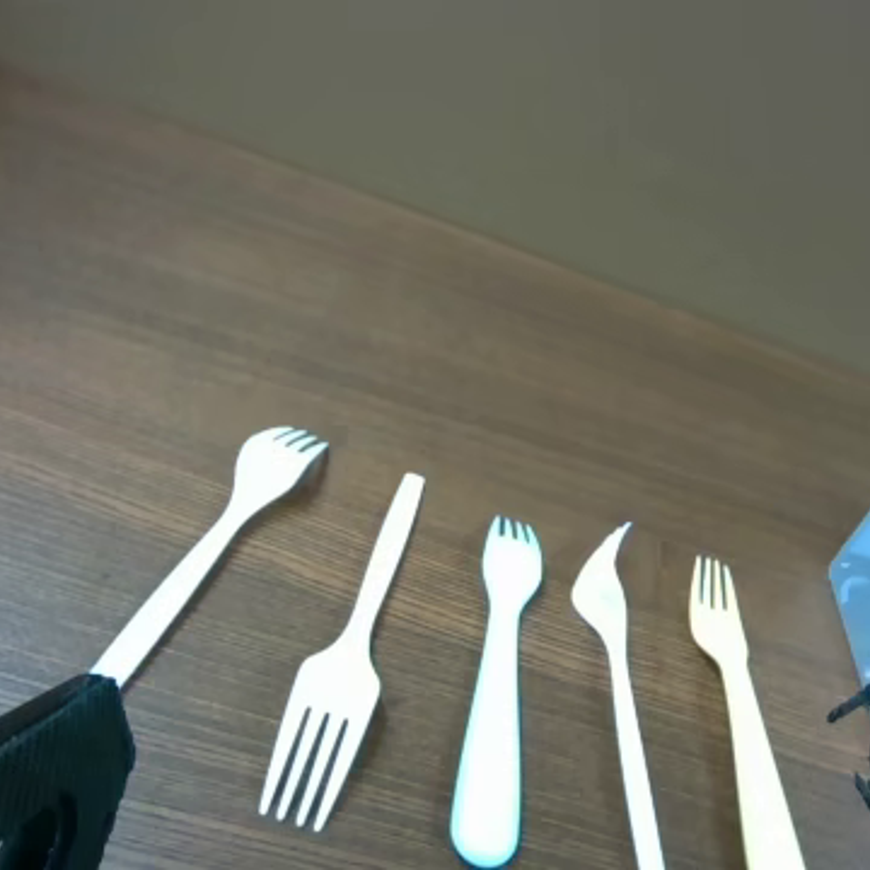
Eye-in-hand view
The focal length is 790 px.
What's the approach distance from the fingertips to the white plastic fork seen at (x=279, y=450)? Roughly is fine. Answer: About 227 mm
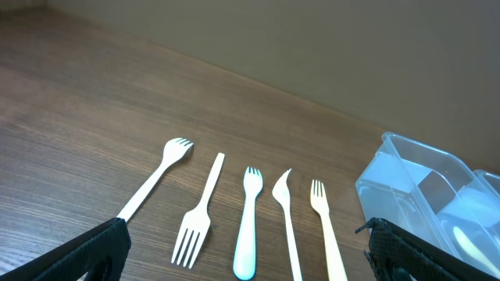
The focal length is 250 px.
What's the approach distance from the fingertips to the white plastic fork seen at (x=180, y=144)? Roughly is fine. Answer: About 230 mm
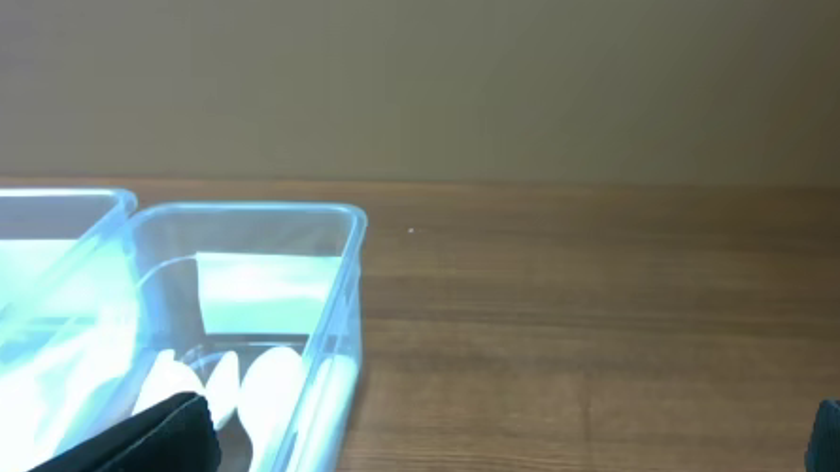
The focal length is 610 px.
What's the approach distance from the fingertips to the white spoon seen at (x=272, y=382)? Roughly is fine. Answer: About 197 mm
